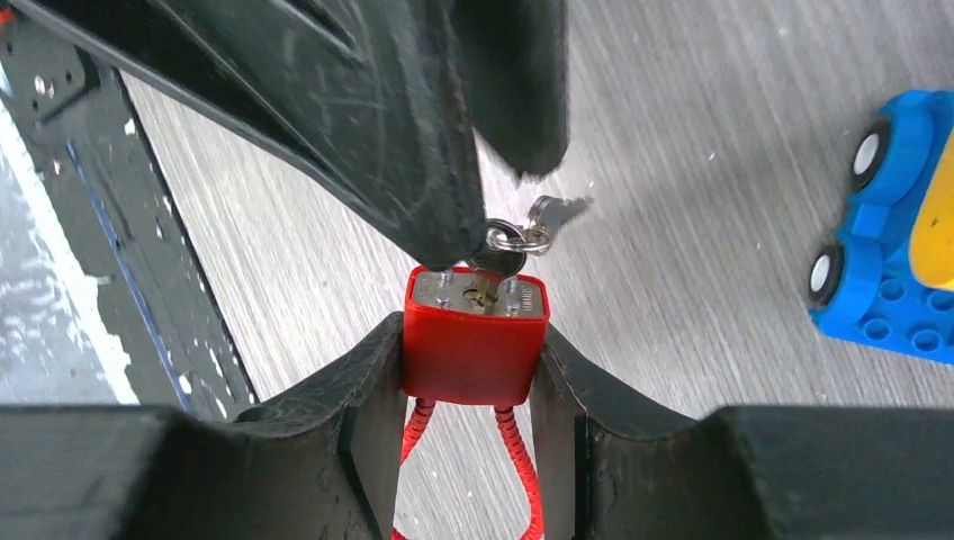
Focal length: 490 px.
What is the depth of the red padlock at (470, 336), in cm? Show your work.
Actual size ≈ 3.2 cm
Edge pixels: (404, 327), (541, 347)
Size in pixels = √((541 - 404)² + (347 - 327)²) = 138 px
Distance from the camera = focal length · actual size / size in pixels = 490 · 3.2 / 138 = 11.4 cm
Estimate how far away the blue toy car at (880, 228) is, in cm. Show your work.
Actual size ≈ 9.0 cm
Edge pixels: (880, 109), (880, 347)
Size in pixels = 347 - 109 = 238 px
Distance from the camera = focal length · actual size / size in pixels = 490 · 9.0 / 238 = 18.5 cm
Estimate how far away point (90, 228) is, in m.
0.343
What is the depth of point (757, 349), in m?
0.221
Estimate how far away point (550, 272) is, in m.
0.246
